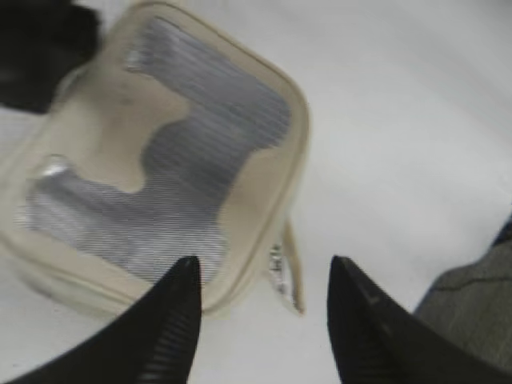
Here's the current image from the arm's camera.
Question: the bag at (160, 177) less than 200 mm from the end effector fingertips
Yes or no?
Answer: Yes

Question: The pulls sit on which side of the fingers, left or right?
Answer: Right

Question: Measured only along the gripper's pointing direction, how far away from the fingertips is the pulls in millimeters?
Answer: 211 mm

